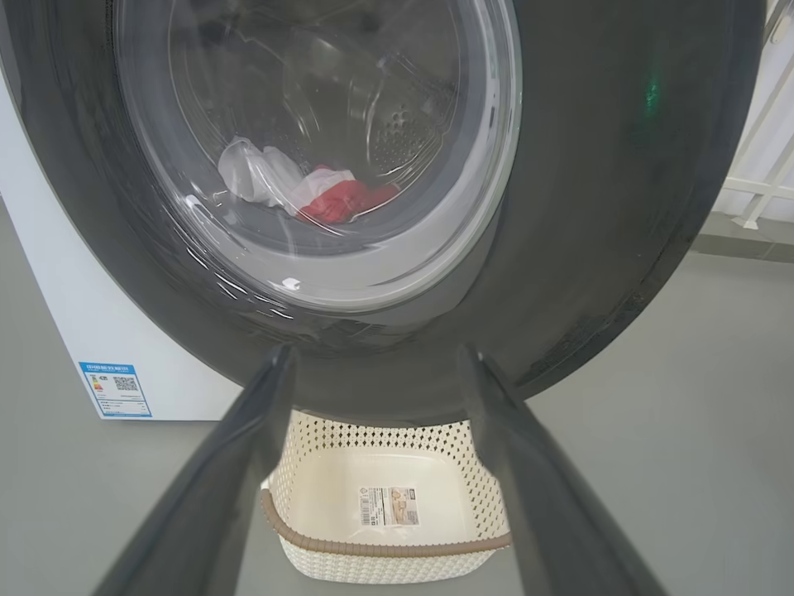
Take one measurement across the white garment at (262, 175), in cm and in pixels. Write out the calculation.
Real size ≈ 12.3 cm
Edges: (218, 161), (320, 193)
Apparent size = √((320 - 218)² + (193 - 161)²) = 107 px
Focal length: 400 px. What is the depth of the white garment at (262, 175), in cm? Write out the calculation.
Depth = focal length · real size / apparent size = 400 · 12.3 / 107 = 46.0 cm
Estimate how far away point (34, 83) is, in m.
0.292
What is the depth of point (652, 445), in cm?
69.9
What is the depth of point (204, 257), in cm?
40.0
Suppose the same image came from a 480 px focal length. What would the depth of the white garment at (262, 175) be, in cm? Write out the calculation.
Depth = focal length · real size / apparent size = 480 · 12.3 / 107 = 55.2 cm
